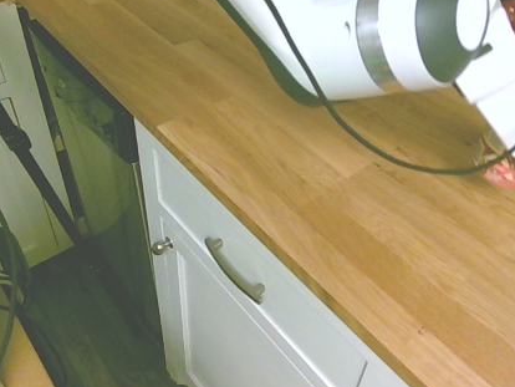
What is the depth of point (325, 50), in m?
0.385
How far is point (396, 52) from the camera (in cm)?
34.7
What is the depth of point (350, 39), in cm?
36.8
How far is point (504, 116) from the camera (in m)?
0.426
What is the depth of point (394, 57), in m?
0.350
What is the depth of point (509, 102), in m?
0.423
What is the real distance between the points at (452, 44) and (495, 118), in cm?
12.0
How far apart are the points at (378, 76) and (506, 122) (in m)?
0.140
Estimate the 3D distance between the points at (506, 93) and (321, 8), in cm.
17.9
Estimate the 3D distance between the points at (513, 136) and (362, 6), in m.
0.188
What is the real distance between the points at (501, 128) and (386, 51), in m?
0.152
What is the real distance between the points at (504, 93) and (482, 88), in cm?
2.5
